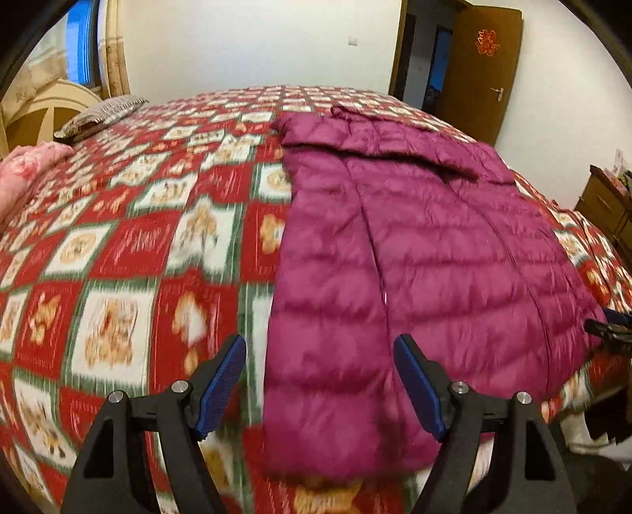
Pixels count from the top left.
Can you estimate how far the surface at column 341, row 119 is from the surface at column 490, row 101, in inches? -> That's roughly 82.7 inches.
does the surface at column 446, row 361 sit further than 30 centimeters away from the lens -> No.
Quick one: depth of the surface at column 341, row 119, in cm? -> 34.6 centimeters, roughly.
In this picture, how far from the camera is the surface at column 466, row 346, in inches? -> 5.6 inches from the camera.
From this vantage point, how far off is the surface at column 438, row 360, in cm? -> Maybe 13.6 centimeters.
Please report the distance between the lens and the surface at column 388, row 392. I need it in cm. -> Approximately 12.1 centimeters.
